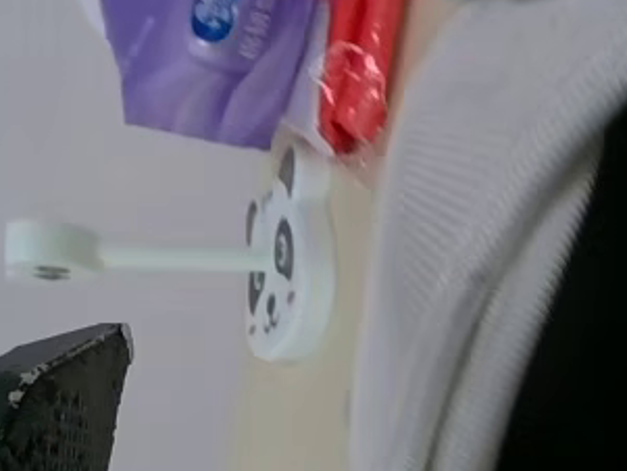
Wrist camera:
**Question:** what is distance of the point at (5, 1) to the camera
Answer in cm. Just the number.
**Answer:** 51.1

**Question:** How far back from the lens is the point at (490, 319) in cm? Just the number.
**Answer:** 7.4

**Question:** How far does the point at (288, 169) lie from the point of view of this shot in cm? Just the number.
**Answer:** 36.9

**Question:** What depth would a depth sensor at the camera report for the point at (19, 436) in cm? Just the number.
**Answer:** 6.8

**Question:** Tell me the distance from the viewpoint to the point at (82, 351). Answer in cm. Just the number.
**Answer:** 8.5

**Question:** Using depth, how far is the point at (603, 113) from the point at (19, 436) in cm? Just the number.
**Answer:** 5.7

**Question:** What's the distance to the point at (123, 332) from the camera position in cm? Just the number.
**Answer:** 10.2

